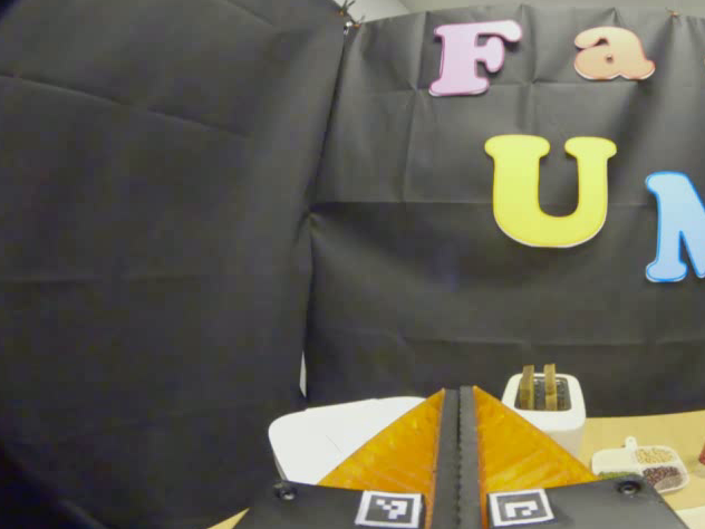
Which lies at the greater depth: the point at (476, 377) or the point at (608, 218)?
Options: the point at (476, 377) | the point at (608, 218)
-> the point at (476, 377)
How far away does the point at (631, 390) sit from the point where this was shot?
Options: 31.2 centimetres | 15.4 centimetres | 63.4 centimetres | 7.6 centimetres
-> 63.4 centimetres
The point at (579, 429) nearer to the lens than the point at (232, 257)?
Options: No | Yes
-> Yes
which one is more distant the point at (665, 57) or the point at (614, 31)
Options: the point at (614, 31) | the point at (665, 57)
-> the point at (614, 31)
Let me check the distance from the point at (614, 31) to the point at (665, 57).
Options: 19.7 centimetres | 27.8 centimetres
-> 19.7 centimetres
